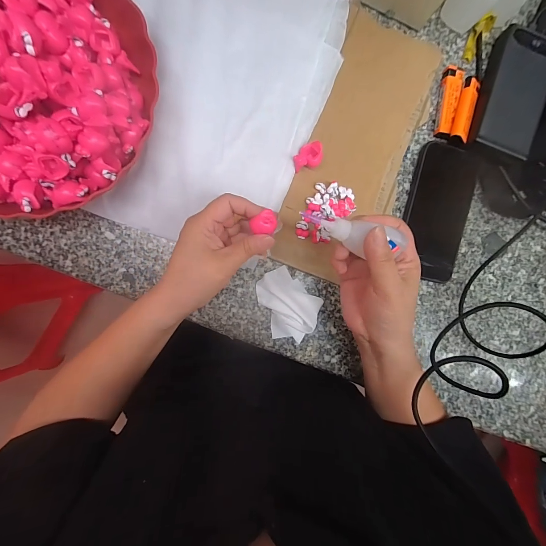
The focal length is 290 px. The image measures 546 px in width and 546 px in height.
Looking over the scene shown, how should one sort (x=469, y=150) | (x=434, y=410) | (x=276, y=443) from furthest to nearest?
(x=276, y=443) > (x=469, y=150) > (x=434, y=410)

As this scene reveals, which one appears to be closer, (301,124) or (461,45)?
(301,124)

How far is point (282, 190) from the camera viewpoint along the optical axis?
327 millimetres

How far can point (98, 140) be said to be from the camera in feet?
0.828

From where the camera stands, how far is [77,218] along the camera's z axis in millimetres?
313

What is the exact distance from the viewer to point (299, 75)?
323 mm

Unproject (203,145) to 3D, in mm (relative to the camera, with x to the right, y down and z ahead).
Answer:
(-75, -137, 316)

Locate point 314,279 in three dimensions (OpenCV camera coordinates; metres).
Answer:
(0.050, 0.009, 0.352)

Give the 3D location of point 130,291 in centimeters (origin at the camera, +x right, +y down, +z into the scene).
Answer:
(-16.0, 2.2, 32.4)

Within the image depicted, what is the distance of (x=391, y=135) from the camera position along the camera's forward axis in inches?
13.91

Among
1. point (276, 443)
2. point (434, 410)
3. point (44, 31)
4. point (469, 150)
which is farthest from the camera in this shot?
point (276, 443)

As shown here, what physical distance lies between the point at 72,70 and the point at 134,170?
89 mm

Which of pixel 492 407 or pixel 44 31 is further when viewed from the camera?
pixel 492 407

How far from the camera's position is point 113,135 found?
0.266 m

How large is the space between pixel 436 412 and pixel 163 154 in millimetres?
402

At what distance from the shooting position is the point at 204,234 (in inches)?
10.06

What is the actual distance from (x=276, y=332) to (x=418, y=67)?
14.38 inches

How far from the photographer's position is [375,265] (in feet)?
0.766

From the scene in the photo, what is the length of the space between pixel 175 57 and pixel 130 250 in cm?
20.9

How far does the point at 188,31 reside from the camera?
0.313 m

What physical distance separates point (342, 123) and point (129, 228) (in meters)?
0.269

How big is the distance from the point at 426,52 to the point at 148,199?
0.378 meters
